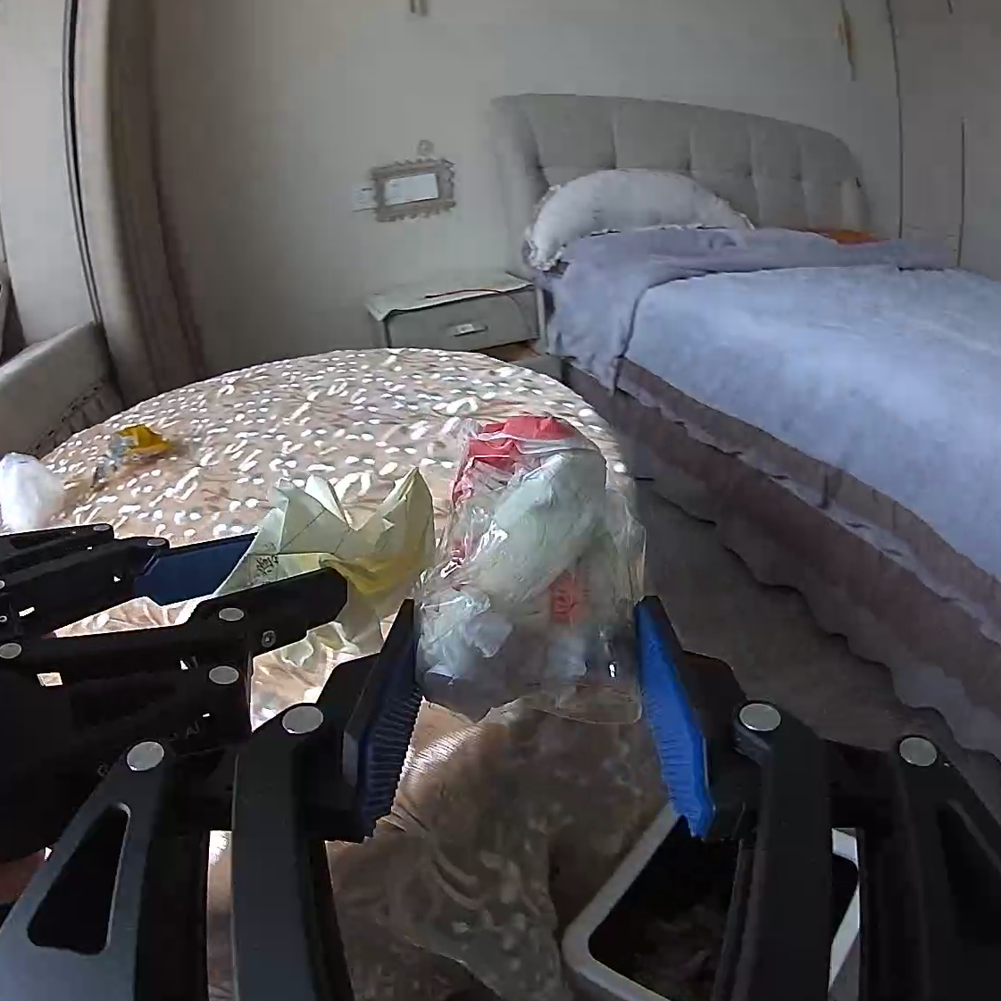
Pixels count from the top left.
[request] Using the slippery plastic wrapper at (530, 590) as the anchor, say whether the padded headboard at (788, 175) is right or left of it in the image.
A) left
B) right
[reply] B
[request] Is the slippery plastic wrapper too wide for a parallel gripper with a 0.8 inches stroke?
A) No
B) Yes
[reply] B
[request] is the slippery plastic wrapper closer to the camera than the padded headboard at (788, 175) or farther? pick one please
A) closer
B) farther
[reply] A
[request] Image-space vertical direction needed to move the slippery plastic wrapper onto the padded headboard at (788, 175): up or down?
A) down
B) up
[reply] B
